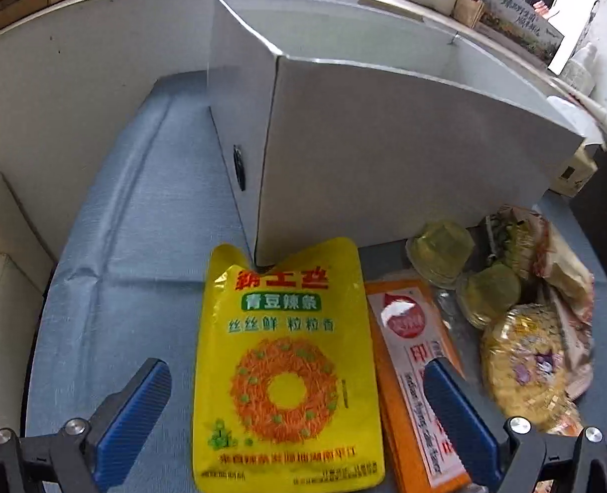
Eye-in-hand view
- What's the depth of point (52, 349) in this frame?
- Maybe 122 millimeters.
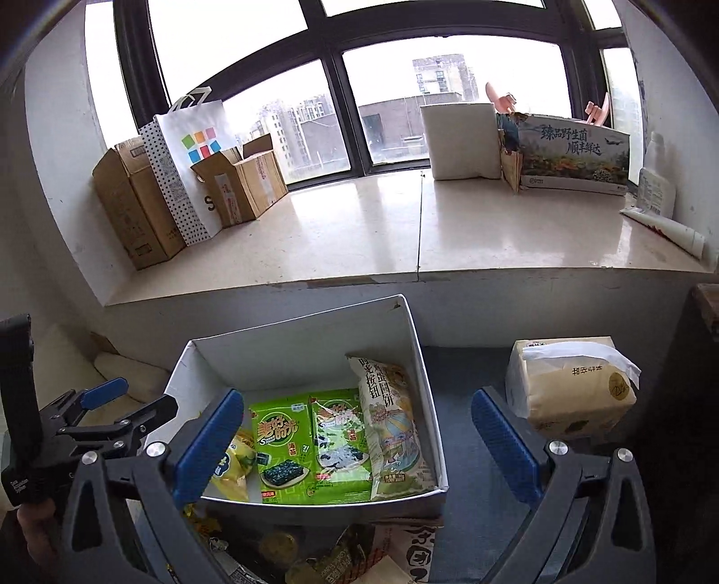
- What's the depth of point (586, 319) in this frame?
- Maybe 274 millimeters.
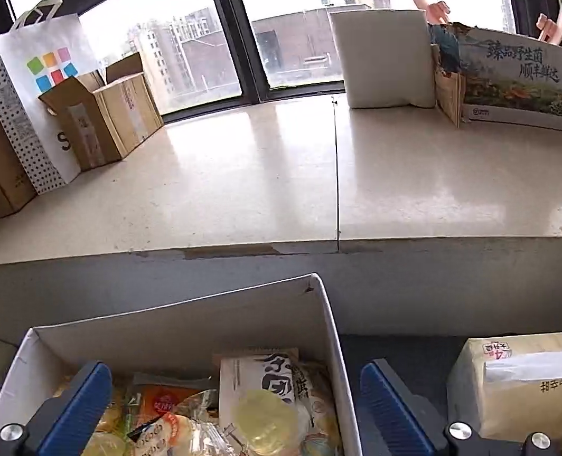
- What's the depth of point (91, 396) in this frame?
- Maybe 81 millimeters.
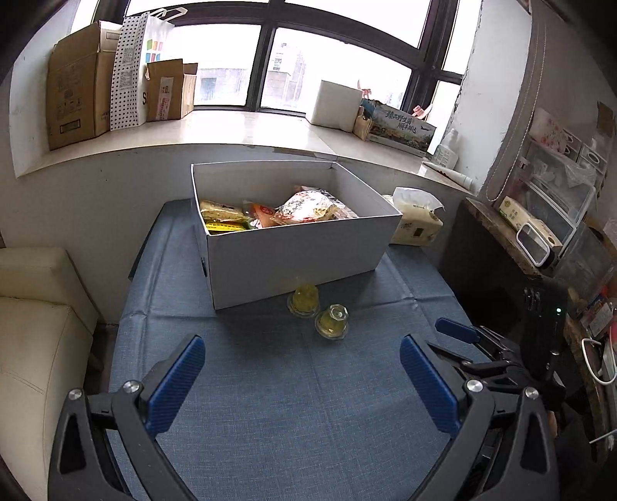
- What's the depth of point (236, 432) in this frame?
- Maybe 192 millimeters.
